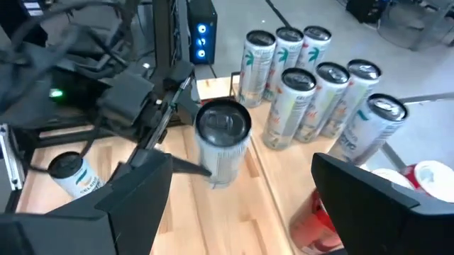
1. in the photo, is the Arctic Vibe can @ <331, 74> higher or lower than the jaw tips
Higher.
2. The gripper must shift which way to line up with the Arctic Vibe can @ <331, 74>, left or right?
Right.
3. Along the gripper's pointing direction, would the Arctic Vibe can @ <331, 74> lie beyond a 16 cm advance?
Yep.
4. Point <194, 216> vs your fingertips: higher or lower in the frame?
Lower.
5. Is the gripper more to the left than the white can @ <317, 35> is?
Yep.
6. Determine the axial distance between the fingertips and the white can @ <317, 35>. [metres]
~0.376 m.
